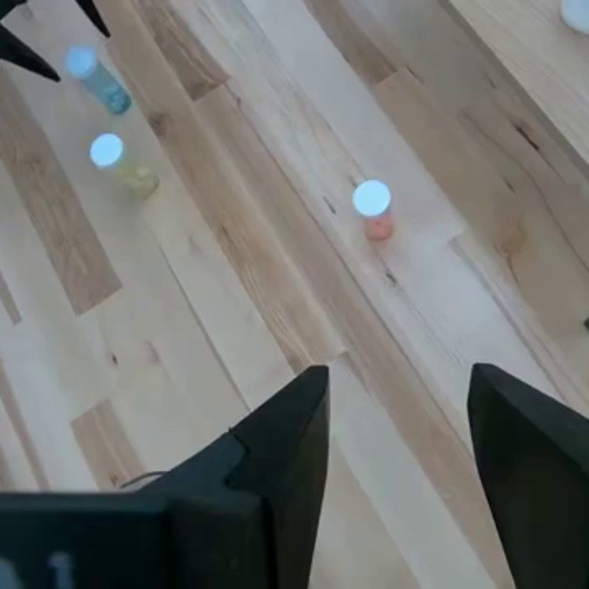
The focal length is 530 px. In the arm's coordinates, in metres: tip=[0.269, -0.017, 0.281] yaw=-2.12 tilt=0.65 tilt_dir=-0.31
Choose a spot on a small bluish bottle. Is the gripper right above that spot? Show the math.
Small bluish bottle: at (85, 67)
Spot straight below the gripper: (436, 426)
Gap right in the picture ≈ -0.262 m
Gap up in the picture ≈ 0.277 m
Picture right, in the arm's axes = (cos(yaw), sin(yaw)) = (cos(-2.12), sin(-2.12)) = (-0.522, -0.853)
Picture up, in the arm's axes = (-sin(yaw), cos(yaw)) = (0.853, -0.522)
Move = gap right × picture right + gap up × picture up = -0.262 × (-0.522, -0.853) + 0.277 × (0.853, -0.522) = (0.373, 0.079) m
New position = tip + move = (0.269, -0.017) + (0.373, 0.079) = (0.642, 0.062) m
Distance to move = √(0.373² + 0.079²) = 0.381 m
Lined up (within 0.02 m)? 0.381 ≥ 0.02, so no
